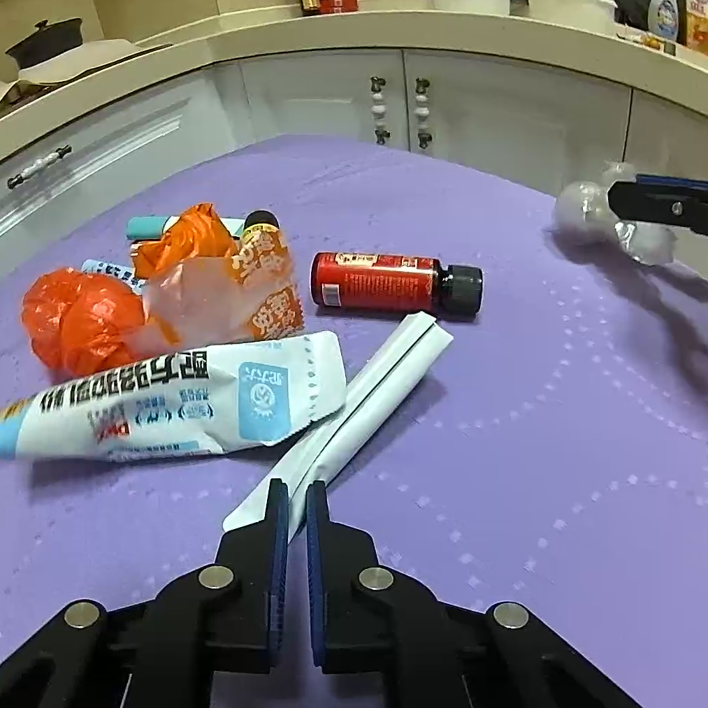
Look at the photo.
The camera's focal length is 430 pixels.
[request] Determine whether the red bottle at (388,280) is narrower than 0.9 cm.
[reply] No.
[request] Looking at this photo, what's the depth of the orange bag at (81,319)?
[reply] 15.1 cm.
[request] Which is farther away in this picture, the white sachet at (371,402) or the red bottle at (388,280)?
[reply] The red bottle.
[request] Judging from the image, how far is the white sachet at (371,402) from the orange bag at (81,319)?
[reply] 11.3 cm.
